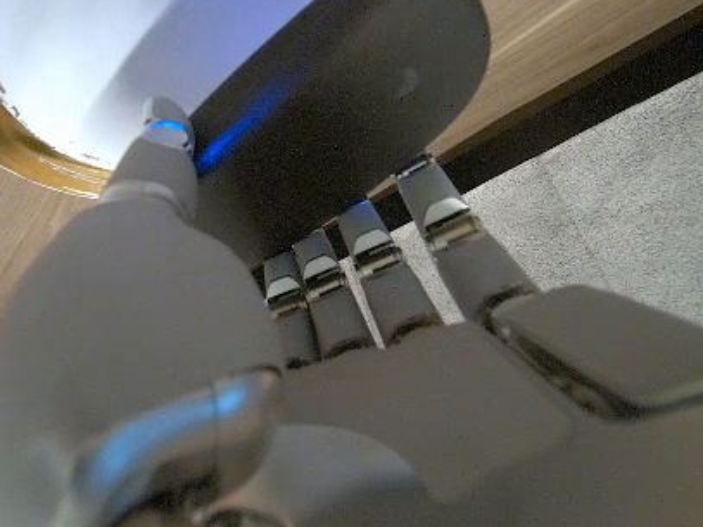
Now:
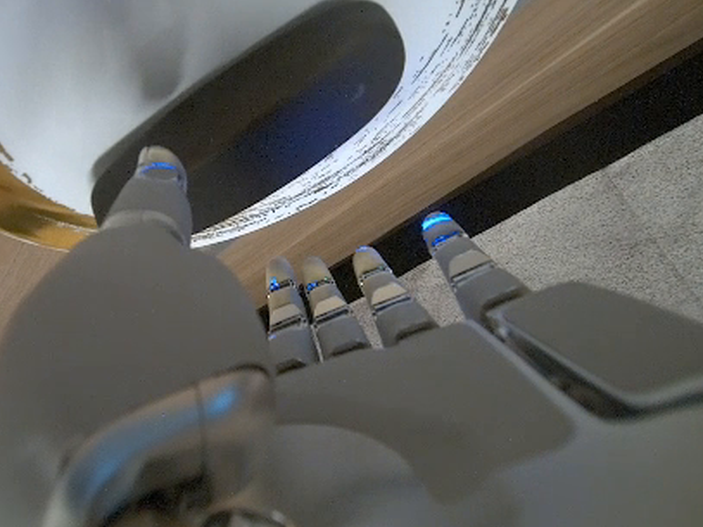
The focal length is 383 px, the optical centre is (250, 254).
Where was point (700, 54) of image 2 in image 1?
[630, 60]
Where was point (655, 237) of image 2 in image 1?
[575, 219]
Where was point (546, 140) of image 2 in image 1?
[497, 129]
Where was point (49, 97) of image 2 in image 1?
[41, 36]
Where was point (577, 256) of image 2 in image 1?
[512, 233]
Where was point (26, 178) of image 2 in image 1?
[15, 111]
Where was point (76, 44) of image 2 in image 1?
out of view
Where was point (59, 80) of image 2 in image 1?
[51, 22]
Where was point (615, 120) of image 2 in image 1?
[555, 113]
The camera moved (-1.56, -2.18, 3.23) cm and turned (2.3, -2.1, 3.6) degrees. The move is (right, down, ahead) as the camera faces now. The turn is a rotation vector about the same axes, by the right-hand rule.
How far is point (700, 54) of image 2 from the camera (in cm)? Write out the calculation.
In image 1: (630, 60)
Lens distortion: small, but non-square pixels can throw off triangulation
Depth by eye ≈ 30.8 cm
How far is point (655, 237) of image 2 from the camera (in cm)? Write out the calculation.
In image 1: (575, 219)
Lens distortion: small
Corrected for the turn = (575, 219) rotated by (-2.3, 2.1, -3.6) degrees = (596, 212)
Disparity in x = 596 - 655 = -59 px
Pixels from centre = 596 - 250 = 346 px
Depth = (focal length × move right - pixels from centre × move ahead) / disparity = (383 × (-1.56) - 346 × 3.23) / (-59) = (-597.48 - 1117.58) / (-59) = -1715.06 / (-59) = 29.1 cm
